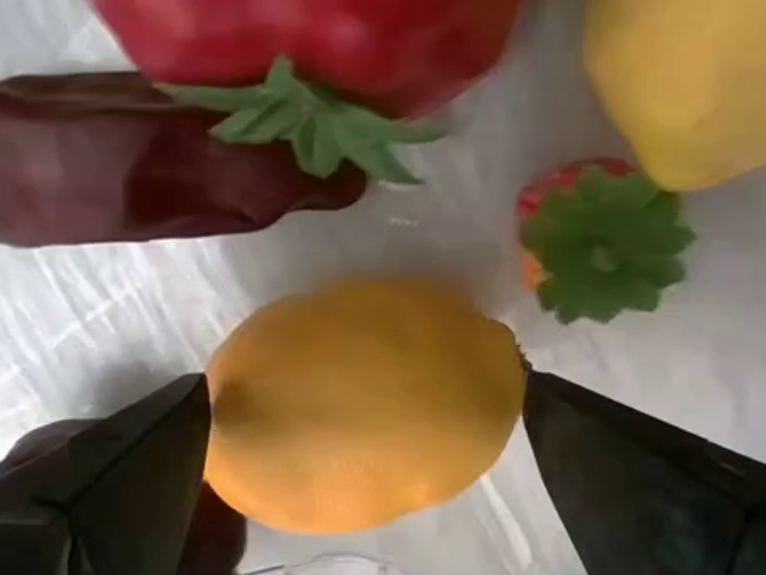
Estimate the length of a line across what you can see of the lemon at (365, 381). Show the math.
Actual size ~ 4.9 cm
Edges: (365, 279), (365, 530)
Apparent size = 530 - 279 = 251 px
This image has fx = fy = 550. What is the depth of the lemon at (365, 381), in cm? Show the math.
Depth = focal length * actual size / apparent size = 550 * 4.9 / 251 = 10.7 cm
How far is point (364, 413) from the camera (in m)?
0.10
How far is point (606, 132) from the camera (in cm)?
11.4
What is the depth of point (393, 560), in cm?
16.8
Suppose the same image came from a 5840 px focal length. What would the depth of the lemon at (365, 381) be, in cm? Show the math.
Depth = focal length * actual size / apparent size = 5840 * 4.9 / 251 = 114.0 cm
